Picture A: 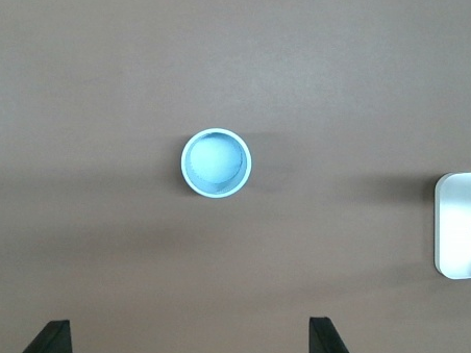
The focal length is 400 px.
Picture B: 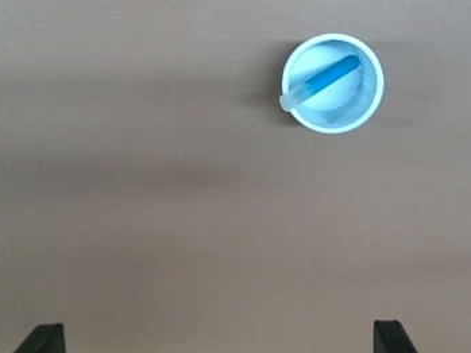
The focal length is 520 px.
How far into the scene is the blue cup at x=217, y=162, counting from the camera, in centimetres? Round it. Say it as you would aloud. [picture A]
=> Sixty-one centimetres.
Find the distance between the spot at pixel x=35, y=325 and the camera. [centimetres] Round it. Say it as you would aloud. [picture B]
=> Sixty-eight centimetres.
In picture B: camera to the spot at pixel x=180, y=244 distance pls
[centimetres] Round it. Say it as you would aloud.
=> Sixty-three centimetres.
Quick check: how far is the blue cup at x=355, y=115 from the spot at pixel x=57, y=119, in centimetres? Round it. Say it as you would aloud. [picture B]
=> Thirty-three centimetres.
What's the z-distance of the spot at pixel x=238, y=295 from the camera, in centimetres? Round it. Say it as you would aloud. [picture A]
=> Sixty-five centimetres.
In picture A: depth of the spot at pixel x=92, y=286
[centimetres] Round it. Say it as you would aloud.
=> Sixty-three centimetres.
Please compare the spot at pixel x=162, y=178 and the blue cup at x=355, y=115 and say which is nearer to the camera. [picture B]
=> The blue cup at x=355, y=115.
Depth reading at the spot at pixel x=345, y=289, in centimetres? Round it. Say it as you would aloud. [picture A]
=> Sixty-five centimetres.
